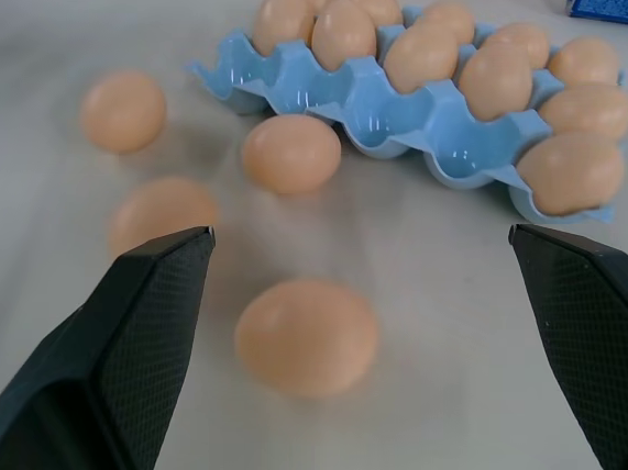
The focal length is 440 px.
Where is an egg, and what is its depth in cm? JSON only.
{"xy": [306, 337], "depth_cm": 14.2}
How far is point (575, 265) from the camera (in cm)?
7.6
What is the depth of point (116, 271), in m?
0.071
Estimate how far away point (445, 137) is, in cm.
23.8
